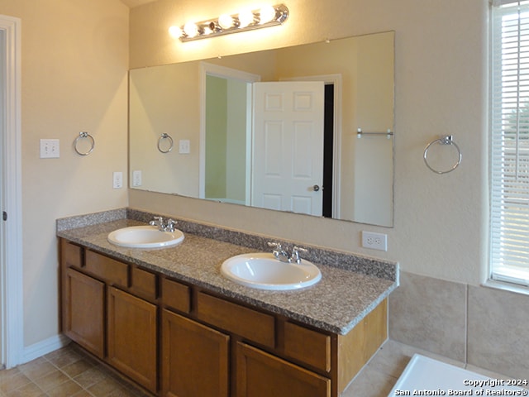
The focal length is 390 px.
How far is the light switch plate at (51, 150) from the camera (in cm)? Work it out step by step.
Edges: (39, 148), (59, 148)
Real span ≈ 12.6 cm
Span in pixels = 59 − 39 = 20 px
Distance = focal length × real span / span in pixels = 390 × 12.6 / 20 = 245.7 cm
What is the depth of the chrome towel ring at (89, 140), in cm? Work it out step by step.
Edges: (83, 131), (83, 156)
Real span ≈ 16.7 cm
Span in pixels = 156 − 131 = 25 px
Distance = focal length × real span / span in pixels = 390 × 16.7 / 25 = 260.5 cm
